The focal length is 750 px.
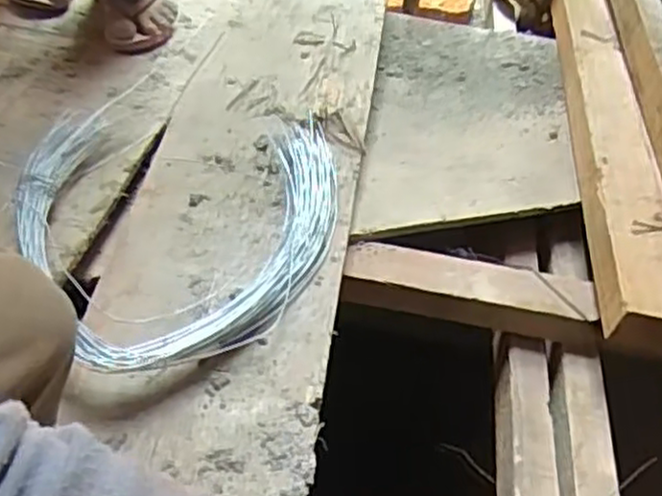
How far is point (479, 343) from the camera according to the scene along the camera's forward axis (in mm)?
1746

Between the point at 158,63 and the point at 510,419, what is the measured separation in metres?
0.69

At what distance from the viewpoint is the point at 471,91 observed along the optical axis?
1.12 meters

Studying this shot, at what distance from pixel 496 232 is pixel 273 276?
0.33 m

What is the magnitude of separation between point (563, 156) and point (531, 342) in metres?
0.29

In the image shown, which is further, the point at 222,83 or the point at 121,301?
the point at 222,83

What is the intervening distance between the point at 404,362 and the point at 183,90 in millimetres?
1088

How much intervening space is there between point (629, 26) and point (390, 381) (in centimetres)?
108.8

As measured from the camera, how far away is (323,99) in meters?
0.94

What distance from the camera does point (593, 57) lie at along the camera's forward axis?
111.7 cm

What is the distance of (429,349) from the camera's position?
1833mm

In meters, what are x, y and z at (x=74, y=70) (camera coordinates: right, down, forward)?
(-0.355, -0.246, 1.026)

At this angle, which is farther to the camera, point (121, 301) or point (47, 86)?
point (47, 86)

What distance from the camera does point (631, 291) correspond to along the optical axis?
0.76 m

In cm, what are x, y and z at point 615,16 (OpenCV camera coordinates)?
(44.3, -36.0, 116.1)

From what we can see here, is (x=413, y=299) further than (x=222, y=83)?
No

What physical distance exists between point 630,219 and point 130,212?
1.856 ft

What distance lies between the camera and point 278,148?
0.90m

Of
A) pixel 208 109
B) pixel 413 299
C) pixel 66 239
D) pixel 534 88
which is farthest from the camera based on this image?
pixel 534 88

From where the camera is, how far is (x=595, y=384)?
0.81 meters

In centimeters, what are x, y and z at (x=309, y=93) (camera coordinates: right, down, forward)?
(-2.8, -20.0, 96.5)

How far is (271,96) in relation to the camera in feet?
3.15

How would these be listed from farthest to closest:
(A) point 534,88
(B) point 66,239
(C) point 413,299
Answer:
(A) point 534,88 > (C) point 413,299 > (B) point 66,239
